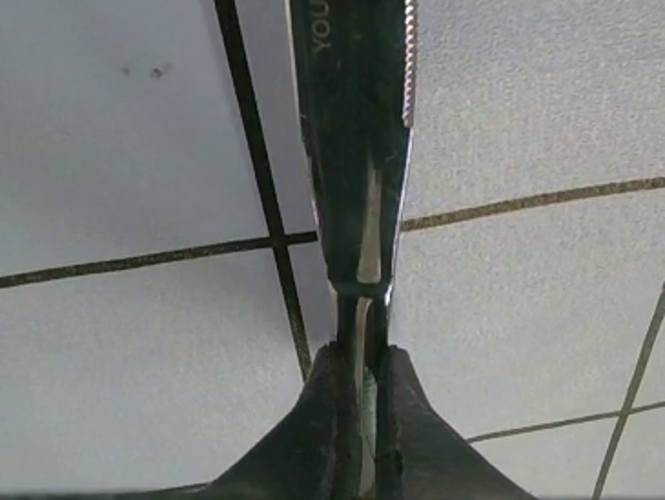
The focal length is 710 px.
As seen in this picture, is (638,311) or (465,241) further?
(638,311)

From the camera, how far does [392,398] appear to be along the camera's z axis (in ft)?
0.362

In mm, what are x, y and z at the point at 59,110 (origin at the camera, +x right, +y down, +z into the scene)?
(-41, -21, 110)

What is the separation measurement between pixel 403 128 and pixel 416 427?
42 millimetres

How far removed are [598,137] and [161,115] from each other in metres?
0.075

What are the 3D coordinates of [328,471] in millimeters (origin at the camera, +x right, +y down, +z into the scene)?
(0, 26, 83)

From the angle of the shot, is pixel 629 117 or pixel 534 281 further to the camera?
pixel 534 281

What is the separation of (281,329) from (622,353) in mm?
85

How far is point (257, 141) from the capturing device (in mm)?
117

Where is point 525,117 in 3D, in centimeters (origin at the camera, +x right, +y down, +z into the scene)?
(3.3, -2.2, 12.0)

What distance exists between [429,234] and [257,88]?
4.5 centimetres

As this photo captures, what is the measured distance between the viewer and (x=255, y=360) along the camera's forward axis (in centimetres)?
15.6

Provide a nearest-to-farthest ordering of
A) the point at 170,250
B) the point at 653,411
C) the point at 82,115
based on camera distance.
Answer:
the point at 82,115 → the point at 170,250 → the point at 653,411

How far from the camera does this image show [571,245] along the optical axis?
14.2cm

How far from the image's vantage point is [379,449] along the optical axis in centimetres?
9.1

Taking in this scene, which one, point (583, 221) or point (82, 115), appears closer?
point (82, 115)

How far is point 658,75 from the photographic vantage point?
0.382 ft

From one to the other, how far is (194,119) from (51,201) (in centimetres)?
2.9

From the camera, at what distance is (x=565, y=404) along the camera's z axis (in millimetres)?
183

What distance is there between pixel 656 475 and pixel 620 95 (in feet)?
0.496

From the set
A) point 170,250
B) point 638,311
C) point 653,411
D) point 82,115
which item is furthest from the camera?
point 653,411

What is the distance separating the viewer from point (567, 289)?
15.1cm

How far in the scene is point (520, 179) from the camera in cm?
12.9
